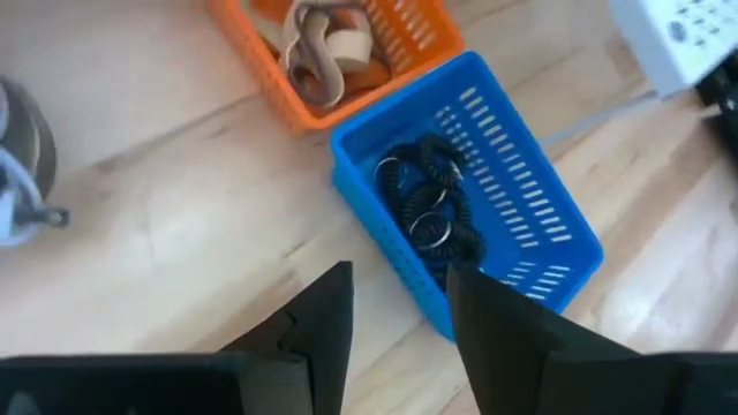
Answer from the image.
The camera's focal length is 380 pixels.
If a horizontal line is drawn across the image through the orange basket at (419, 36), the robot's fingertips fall below it.
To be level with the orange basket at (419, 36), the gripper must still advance 15.6 cm.
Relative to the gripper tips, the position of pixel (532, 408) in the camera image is lower.
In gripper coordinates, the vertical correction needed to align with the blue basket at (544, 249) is 5.7 cm down.
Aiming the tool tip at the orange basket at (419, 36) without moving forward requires 1.9 cm right and 7.8 cm up.
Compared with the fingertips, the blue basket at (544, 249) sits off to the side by 10.8 cm right.
